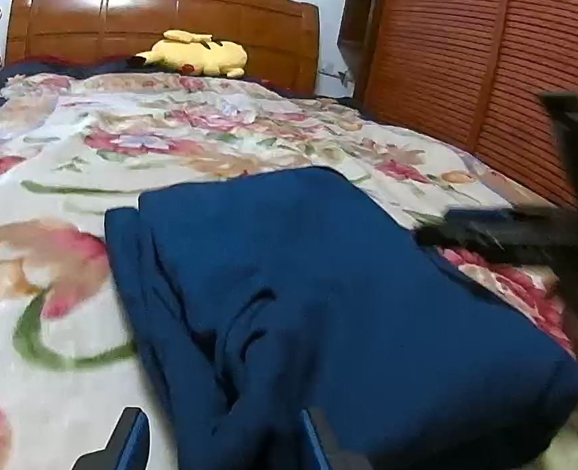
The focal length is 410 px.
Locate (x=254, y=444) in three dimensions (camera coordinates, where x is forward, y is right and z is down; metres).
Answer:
(0.109, -0.009, 0.060)

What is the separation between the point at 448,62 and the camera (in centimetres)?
123.1

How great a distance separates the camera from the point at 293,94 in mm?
1613

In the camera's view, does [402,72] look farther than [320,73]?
No

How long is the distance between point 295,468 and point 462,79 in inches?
52.73

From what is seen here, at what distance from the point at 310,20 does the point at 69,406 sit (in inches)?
76.71

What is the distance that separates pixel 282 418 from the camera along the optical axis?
0.119 m

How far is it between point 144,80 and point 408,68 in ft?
3.000

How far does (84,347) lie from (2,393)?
0.175ft

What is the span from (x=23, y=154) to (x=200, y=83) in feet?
3.116

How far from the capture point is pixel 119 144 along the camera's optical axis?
1.884 feet

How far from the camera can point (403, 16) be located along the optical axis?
1410 mm

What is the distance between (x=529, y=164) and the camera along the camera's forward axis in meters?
0.979

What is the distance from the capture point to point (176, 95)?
1.196 meters

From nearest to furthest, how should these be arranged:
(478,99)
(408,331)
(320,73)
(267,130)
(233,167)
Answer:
(408,331) < (233,167) < (267,130) < (478,99) < (320,73)

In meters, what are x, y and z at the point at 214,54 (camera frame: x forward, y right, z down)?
(1.456, -0.251, -0.691)

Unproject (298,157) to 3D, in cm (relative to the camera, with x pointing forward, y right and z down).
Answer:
(68.5, 1.8, -12.9)

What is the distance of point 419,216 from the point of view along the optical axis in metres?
0.573

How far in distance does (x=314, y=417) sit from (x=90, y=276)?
0.208 m

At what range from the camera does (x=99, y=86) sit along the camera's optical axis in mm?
1157

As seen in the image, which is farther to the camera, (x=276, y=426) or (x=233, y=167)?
(x=233, y=167)

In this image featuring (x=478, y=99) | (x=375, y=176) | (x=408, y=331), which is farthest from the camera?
(x=478, y=99)

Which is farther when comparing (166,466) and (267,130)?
(267,130)
